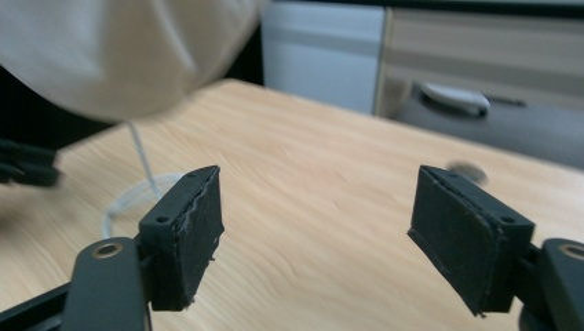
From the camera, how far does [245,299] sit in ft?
0.90

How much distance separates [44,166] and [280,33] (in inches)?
58.28

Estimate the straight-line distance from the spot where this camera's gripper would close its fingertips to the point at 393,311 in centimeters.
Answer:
20.6

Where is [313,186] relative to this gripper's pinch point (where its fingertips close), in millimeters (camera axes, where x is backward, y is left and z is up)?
(-285, -20, -22)

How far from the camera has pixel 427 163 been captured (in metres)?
0.43

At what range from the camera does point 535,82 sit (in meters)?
1.08

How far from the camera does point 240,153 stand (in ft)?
1.53

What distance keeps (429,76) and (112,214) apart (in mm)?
1369

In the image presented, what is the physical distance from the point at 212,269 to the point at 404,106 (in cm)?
179.2

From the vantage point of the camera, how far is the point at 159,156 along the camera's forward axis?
469 mm

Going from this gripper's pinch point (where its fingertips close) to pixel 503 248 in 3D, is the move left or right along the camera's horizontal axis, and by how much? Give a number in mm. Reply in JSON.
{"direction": "right", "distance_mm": 38}

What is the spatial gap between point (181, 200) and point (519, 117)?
2107 millimetres

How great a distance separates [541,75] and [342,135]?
102.1cm

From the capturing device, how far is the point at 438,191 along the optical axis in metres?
0.09

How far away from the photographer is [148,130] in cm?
54.1

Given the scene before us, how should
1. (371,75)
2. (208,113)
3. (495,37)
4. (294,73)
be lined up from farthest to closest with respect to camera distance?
(294,73), (371,75), (495,37), (208,113)

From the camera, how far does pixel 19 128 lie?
1.14 meters

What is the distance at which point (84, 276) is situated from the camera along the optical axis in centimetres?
5.5

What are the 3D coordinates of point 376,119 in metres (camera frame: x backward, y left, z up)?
(-0.542, -0.154, 0.083)

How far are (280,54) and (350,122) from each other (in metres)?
1.30

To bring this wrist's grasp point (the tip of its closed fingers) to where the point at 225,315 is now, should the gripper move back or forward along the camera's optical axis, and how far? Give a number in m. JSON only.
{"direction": "forward", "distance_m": 0.150}

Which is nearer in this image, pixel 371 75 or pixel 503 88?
pixel 503 88

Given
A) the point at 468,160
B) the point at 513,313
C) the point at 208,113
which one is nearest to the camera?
the point at 513,313

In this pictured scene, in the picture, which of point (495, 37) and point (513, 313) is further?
point (495, 37)

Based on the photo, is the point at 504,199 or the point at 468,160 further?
the point at 468,160

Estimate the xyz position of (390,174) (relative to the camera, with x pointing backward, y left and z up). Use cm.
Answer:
(-41.3, -13.7, -1.3)

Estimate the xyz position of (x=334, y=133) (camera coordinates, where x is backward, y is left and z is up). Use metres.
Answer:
(-0.508, -0.072, 0.054)
